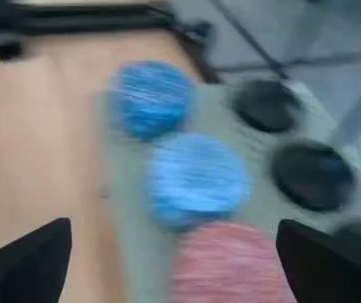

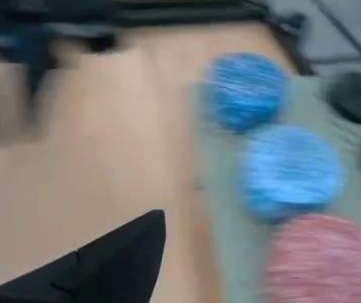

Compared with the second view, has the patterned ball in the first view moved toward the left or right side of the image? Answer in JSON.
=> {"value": "left"}
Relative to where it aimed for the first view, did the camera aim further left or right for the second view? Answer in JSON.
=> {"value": "left"}
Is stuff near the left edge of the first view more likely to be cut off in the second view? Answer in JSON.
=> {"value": "no"}
